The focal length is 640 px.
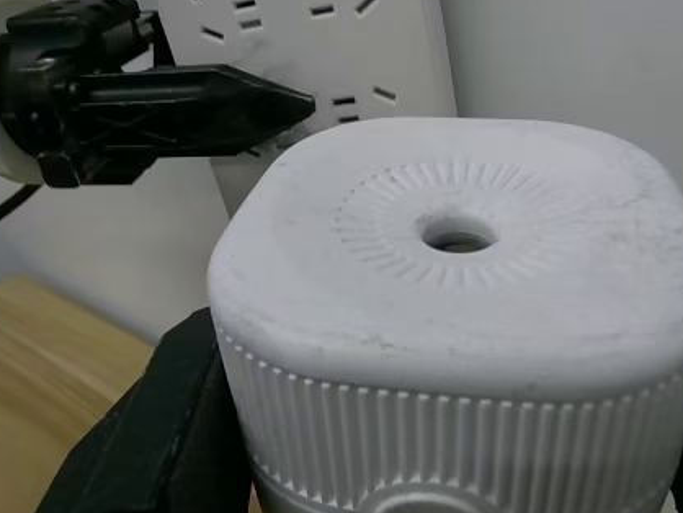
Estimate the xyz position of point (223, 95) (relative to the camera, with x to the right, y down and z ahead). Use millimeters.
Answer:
(-36, -50, 198)

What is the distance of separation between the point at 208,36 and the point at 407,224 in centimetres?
17.0

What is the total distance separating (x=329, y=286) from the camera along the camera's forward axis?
6.6 centimetres

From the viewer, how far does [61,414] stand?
0.532 metres

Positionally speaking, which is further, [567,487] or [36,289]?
[36,289]

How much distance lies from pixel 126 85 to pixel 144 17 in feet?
0.139

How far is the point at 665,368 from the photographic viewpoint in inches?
2.25

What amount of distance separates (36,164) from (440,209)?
18.6 cm

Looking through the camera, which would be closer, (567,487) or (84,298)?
(567,487)

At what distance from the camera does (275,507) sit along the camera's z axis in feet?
0.256

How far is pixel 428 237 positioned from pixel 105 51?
0.570 ft

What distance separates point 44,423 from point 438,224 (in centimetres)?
52.9

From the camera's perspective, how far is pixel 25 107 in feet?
0.674

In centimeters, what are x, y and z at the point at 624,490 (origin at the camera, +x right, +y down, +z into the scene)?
(2.9, 2.4, 6.4)

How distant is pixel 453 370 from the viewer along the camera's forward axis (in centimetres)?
5.7

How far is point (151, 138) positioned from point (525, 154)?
152mm

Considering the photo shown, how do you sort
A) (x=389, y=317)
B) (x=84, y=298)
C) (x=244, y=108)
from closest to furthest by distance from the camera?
(x=389, y=317) → (x=244, y=108) → (x=84, y=298)

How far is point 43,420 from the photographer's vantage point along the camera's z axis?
0.531 metres

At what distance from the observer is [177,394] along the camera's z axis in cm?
7.2

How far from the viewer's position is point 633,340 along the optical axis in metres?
0.057

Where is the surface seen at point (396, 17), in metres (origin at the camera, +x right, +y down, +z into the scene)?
(0.018, -0.077, 0.201)

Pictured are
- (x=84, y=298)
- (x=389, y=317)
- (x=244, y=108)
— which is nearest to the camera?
(x=389, y=317)

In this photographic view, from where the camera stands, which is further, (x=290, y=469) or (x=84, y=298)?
(x=84, y=298)
